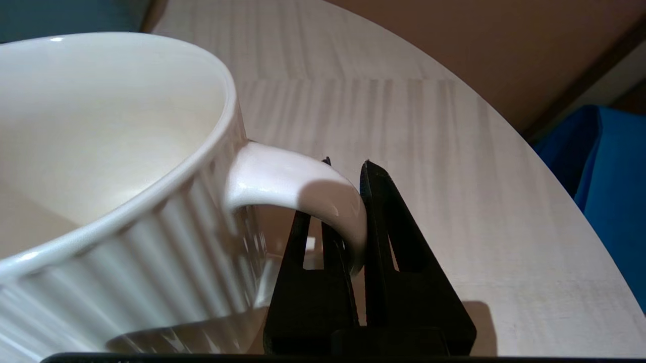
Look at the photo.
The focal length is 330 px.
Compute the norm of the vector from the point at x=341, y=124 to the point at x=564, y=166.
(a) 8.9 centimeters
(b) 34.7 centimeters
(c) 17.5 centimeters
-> b
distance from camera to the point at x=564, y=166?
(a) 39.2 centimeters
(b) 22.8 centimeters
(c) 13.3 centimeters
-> a
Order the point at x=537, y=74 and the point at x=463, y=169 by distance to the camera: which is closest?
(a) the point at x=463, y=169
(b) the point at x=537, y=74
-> a
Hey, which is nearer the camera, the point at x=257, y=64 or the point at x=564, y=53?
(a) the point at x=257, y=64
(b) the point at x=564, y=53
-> a
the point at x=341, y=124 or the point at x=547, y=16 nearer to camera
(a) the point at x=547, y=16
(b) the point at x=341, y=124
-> b
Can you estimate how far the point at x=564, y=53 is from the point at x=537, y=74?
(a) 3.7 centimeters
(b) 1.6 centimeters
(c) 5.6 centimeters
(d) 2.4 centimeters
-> a
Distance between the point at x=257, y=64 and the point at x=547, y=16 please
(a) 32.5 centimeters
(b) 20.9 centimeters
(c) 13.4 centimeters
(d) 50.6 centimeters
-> a
